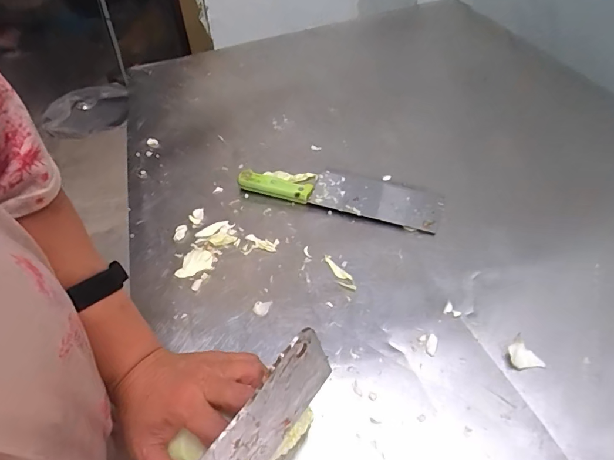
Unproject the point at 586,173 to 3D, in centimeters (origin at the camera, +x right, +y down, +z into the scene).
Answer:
(59.2, -12.0, 85.1)

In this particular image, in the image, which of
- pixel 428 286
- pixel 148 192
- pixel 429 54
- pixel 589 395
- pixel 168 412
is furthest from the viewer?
pixel 429 54

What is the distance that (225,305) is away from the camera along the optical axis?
46.7cm

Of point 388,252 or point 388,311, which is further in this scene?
point 388,252

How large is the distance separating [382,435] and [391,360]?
0.075m

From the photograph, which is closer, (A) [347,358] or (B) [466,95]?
(A) [347,358]

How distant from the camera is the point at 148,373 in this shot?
13.02 inches

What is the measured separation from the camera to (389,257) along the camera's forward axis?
1.670 feet

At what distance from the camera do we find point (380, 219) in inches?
21.62

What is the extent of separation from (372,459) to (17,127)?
1.281 ft

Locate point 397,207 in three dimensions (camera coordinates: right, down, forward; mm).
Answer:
(126, -31, 561)

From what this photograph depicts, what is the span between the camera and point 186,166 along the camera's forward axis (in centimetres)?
64.8

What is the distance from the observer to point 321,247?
1.698ft

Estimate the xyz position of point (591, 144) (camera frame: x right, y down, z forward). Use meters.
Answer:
(0.575, -0.174, 0.814)

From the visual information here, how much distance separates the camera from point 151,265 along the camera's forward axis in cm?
51.9

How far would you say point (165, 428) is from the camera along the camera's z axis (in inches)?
11.97

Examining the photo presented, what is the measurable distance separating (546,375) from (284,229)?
339 mm

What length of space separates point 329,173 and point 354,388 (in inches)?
12.57

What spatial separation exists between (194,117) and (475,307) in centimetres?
56.7

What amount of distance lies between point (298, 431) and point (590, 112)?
812 millimetres

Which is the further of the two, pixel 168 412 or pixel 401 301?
pixel 401 301

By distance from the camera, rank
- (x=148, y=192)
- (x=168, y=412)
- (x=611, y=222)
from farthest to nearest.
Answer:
1. (x=611, y=222)
2. (x=148, y=192)
3. (x=168, y=412)

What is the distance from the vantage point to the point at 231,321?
45.3 centimetres
